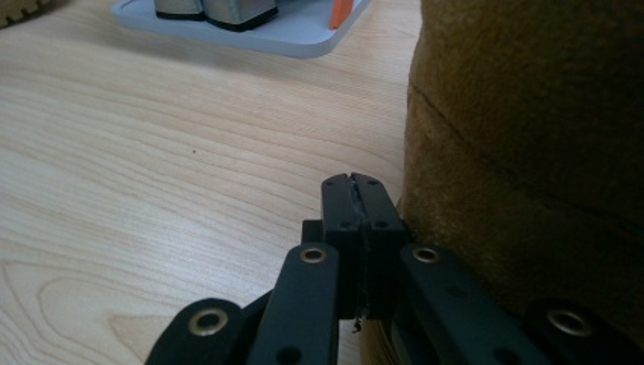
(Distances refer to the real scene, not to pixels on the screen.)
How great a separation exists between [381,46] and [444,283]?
10.02 inches

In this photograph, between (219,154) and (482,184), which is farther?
(219,154)

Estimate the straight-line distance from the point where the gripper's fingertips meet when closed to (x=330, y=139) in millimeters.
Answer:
101

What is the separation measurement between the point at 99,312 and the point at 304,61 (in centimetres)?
21.6

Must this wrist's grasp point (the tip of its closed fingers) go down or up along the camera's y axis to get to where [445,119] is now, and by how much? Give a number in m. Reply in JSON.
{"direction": "up", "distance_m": 0.023}

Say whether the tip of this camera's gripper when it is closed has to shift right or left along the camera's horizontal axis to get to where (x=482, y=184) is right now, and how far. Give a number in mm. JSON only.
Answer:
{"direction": "right", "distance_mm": 31}

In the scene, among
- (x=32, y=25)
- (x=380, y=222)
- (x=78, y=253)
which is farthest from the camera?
(x=32, y=25)

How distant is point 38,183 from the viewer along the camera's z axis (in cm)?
19.6

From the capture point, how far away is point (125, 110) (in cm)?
23.9

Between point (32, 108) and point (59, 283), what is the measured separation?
0.17 m

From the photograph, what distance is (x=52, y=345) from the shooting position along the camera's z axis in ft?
0.45

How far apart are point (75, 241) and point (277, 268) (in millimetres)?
108

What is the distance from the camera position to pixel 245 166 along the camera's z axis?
7.73 inches

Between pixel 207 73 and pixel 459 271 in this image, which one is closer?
pixel 459 271

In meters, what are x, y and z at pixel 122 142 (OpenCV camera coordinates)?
(-0.131, -0.026, 0.216)

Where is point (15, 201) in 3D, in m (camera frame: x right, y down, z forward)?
(-0.175, 0.011, 0.188)

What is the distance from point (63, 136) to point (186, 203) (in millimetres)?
118

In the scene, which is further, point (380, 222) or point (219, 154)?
point (219, 154)

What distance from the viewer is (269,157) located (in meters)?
0.20

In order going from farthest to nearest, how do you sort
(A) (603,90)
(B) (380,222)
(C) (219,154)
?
(C) (219,154)
(B) (380,222)
(A) (603,90)

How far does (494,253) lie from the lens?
0.237 ft

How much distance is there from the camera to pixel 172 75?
0.27 meters

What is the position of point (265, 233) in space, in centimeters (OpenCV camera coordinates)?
(-2.8, 2.6, 16.6)

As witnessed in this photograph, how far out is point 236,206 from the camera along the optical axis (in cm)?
17.8

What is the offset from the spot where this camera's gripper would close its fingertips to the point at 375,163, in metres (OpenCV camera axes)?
(0.023, -0.017, 0.080)

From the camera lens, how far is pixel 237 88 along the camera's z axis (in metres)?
0.25
